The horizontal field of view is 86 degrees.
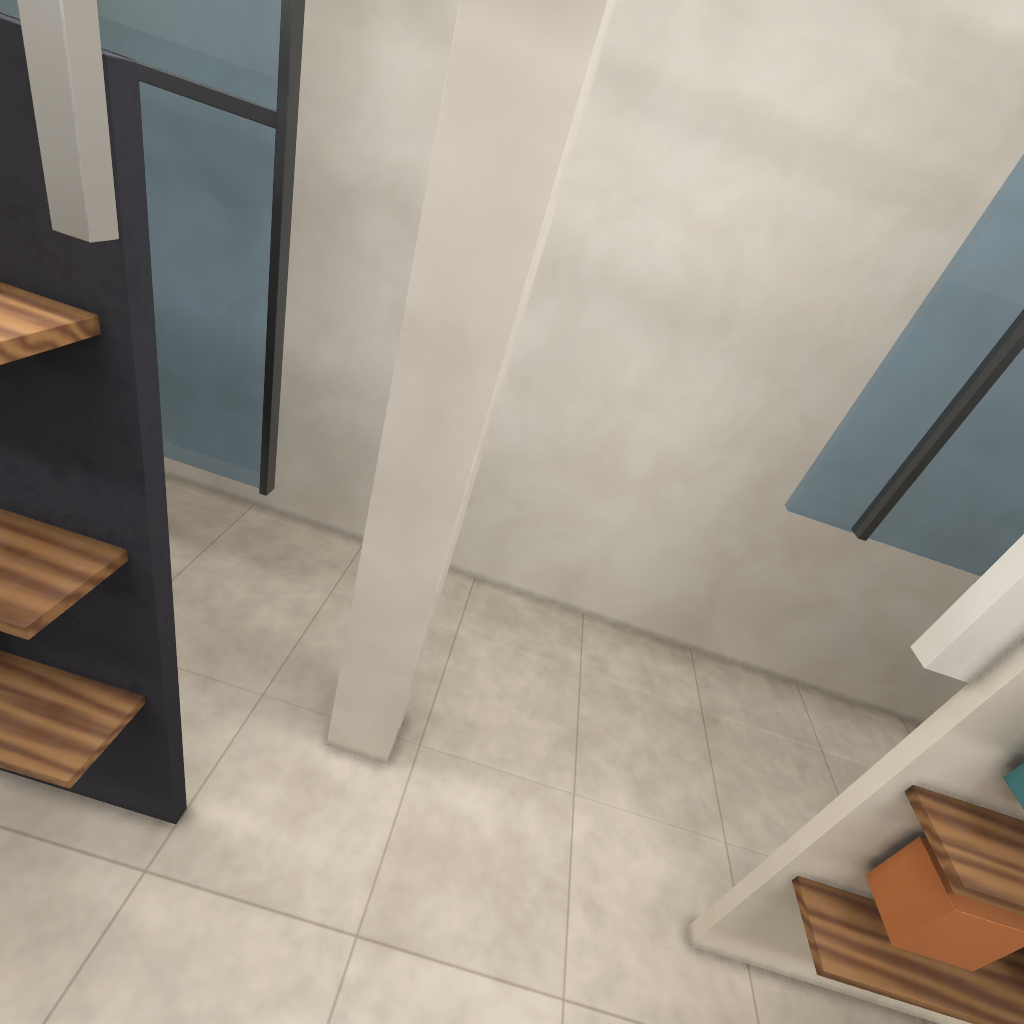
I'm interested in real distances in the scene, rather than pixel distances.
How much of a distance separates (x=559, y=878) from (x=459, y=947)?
38.0cm

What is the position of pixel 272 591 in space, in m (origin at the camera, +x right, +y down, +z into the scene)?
(-1.048, 0.348, 2.392)

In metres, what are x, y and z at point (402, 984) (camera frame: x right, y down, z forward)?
(-0.289, 1.248, 1.444)

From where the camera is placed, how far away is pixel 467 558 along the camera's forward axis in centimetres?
279.6

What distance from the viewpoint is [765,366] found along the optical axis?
2106 millimetres

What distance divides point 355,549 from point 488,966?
5.891 feet

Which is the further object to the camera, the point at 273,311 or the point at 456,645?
the point at 456,645

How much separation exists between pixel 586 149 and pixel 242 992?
2612mm

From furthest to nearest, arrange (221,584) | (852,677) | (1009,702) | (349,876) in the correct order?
(852,677), (221,584), (349,876), (1009,702)

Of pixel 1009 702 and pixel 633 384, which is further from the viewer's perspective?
pixel 633 384

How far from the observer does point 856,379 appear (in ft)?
6.832

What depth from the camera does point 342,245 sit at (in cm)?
210.3

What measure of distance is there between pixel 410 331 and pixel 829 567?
89.30 inches

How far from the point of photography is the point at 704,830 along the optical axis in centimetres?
205.8

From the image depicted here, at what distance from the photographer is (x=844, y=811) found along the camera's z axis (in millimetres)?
1294

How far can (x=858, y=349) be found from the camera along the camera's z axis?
2028 millimetres

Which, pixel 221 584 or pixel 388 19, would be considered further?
pixel 221 584

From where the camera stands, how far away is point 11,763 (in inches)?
43.06

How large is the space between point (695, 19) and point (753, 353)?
41.21 inches

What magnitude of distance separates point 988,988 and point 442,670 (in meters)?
1.825

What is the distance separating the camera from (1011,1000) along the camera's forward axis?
1.335 meters

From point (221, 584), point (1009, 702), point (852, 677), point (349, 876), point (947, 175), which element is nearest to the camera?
point (1009, 702)

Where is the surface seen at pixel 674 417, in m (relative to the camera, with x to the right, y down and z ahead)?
(0.672, -0.391, 2.261)
